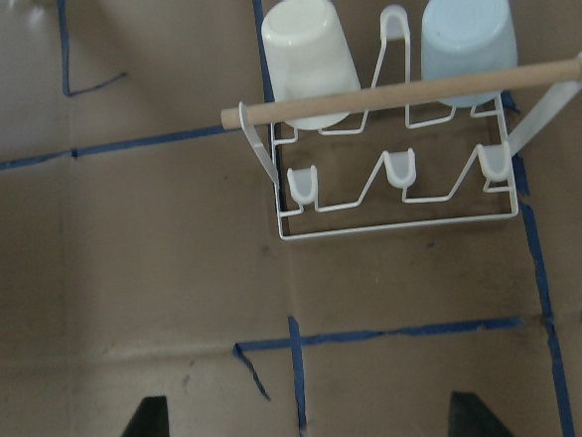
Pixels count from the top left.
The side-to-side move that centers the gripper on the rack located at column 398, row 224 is 11.3 cm right.
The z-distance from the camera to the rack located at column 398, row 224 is 46.0 cm.
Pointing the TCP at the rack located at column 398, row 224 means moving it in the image up.
